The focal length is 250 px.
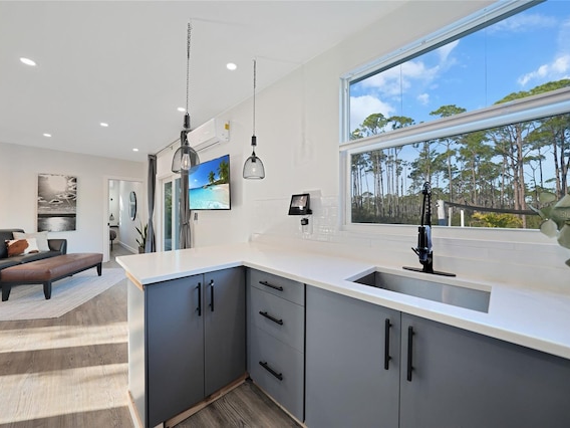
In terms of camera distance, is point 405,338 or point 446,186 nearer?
point 405,338

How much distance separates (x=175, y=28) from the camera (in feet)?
5.87

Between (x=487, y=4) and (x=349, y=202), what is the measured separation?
1.32 m

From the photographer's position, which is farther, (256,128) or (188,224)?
(188,224)

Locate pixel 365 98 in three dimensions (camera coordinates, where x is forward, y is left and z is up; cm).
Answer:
(194, -62, 89)

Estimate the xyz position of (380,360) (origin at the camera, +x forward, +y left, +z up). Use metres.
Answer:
(1.04, -0.39, -0.61)

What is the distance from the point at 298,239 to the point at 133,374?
1.49 metres

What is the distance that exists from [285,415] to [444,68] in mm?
2346

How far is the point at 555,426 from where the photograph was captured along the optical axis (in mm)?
711

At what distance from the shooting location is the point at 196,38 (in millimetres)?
1895

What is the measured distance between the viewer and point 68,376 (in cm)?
173

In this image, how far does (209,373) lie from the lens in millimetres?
1488

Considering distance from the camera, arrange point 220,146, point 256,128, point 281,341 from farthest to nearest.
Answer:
point 220,146
point 256,128
point 281,341

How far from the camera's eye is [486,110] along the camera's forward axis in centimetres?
137

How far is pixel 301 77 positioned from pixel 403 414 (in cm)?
242

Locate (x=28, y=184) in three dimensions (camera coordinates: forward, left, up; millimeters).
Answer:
(4790, 5260, 604)

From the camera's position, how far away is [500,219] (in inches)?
53.8

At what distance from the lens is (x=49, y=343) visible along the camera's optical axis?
2142 millimetres

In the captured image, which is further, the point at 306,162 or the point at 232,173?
the point at 232,173

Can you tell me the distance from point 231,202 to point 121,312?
184cm

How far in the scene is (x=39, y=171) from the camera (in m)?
4.91

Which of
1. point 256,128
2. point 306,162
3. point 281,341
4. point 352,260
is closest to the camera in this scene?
point 281,341

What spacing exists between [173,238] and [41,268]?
2142 millimetres
